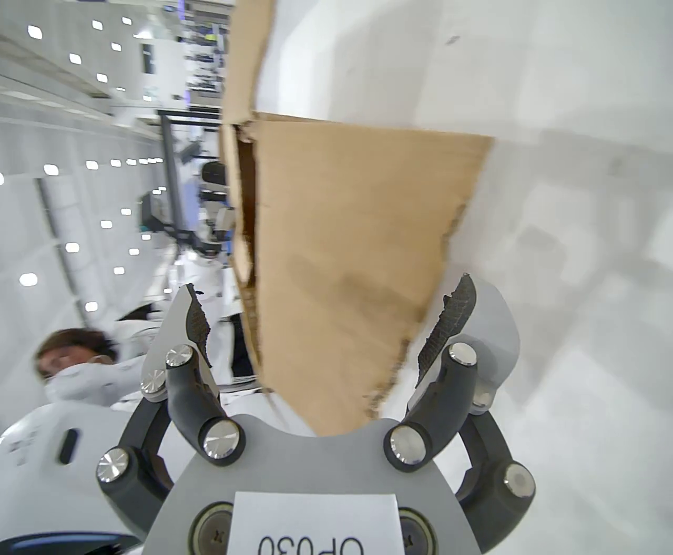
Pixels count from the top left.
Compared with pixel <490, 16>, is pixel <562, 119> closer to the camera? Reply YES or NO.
YES
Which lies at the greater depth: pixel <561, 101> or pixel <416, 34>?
Pixel <416, 34>
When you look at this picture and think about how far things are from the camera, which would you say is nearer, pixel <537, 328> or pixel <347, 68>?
Pixel <537, 328>
